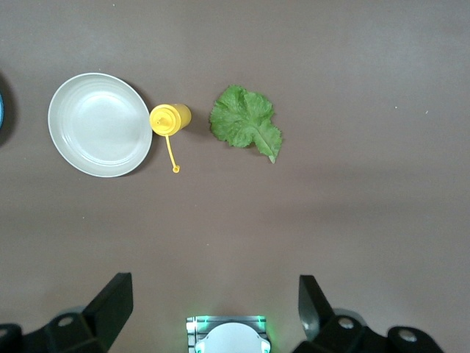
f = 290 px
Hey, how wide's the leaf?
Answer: Looks like 5.6 inches.
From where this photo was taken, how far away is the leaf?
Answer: That's 21.7 inches.
